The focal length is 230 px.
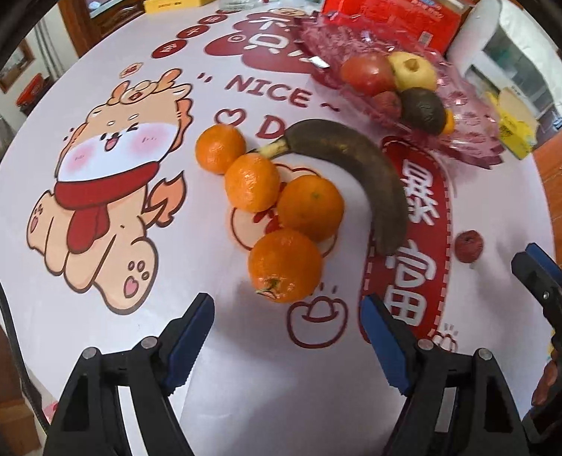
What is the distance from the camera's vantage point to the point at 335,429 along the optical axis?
122 mm

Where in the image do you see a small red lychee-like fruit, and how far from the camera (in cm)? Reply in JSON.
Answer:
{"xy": [469, 246], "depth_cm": 15.9}

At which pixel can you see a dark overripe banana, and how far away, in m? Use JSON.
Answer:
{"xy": [355, 172], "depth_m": 0.175}

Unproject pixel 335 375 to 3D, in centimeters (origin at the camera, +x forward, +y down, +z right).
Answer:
(13.8, 10.6, 3.9)

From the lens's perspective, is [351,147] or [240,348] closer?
[240,348]

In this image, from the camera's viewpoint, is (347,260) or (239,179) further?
(347,260)

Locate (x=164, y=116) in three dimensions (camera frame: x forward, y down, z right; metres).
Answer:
(0.192, -0.114, -0.118)

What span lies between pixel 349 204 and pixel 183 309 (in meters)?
0.150

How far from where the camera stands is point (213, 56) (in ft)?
0.763

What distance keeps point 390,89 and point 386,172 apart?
3.81 inches

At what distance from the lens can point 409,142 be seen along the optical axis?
0.706ft

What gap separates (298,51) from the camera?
0.252 meters

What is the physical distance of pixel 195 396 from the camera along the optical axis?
123 mm

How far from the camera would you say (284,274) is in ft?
0.398

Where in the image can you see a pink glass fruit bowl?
(469, 133)

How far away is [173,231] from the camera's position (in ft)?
0.521

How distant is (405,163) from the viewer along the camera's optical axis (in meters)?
0.203

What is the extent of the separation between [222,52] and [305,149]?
8.35 inches

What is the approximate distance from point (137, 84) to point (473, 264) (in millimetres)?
450

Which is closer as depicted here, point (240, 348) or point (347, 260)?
point (240, 348)
